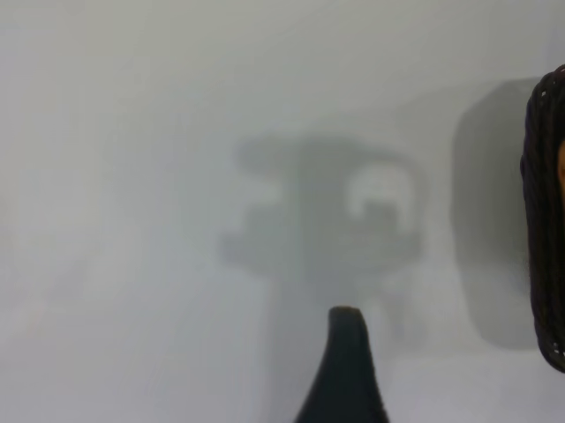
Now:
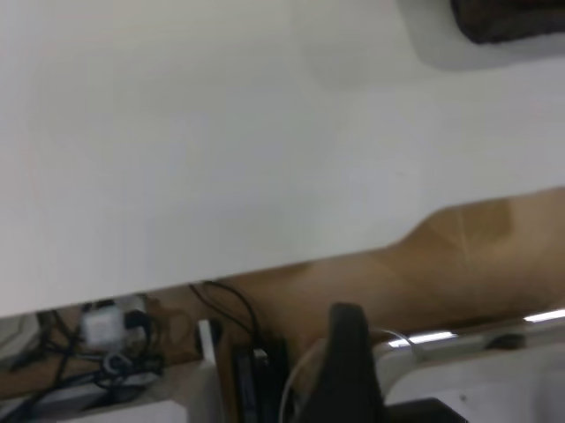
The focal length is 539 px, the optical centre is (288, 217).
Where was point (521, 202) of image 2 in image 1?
out of view
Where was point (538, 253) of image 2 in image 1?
out of view
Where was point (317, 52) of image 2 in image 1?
[387, 296]
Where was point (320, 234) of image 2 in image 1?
out of view
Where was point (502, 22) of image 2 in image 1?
out of view
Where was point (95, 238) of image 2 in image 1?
out of view
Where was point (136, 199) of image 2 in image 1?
out of view
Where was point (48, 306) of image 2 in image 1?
out of view
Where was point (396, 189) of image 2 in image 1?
out of view
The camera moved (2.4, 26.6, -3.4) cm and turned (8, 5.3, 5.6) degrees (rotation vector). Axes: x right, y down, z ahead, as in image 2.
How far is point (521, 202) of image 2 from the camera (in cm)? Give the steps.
In image 1: out of view, so can't triangulate
Estimated depth: about 123.5 cm
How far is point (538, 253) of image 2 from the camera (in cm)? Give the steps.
In image 1: out of view, so can't triangulate
Estimated depth: about 122.6 cm
